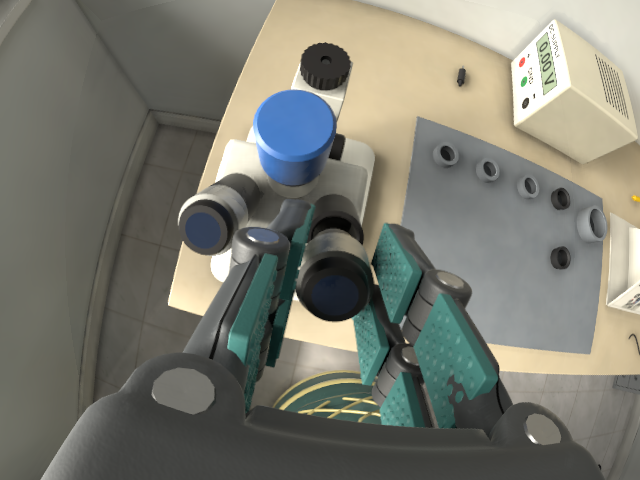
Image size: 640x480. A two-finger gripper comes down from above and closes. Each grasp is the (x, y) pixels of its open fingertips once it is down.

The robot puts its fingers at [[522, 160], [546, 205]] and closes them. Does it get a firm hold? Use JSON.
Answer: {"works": false, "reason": "slips"}

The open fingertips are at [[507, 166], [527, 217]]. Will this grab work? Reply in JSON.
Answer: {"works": false, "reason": "slips"}

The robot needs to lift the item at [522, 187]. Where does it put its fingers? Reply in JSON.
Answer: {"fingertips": [[518, 170], [533, 205]]}

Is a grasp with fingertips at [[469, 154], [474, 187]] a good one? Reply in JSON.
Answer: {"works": false, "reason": "slips"}

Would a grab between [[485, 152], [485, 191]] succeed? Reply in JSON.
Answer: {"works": true}

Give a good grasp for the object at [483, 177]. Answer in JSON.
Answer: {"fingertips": [[475, 154], [495, 187]]}

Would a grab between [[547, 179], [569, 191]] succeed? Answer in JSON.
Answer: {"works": false, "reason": "slips"}

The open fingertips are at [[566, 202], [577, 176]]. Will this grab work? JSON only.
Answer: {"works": false, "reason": "finger_hits_object"}

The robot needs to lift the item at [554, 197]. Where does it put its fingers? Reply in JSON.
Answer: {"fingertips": [[552, 184], [563, 216]]}

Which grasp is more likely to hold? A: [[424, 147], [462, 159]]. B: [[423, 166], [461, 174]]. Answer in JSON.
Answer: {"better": "A", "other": "slips"}

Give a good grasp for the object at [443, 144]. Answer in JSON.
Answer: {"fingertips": [[430, 141], [456, 171]]}

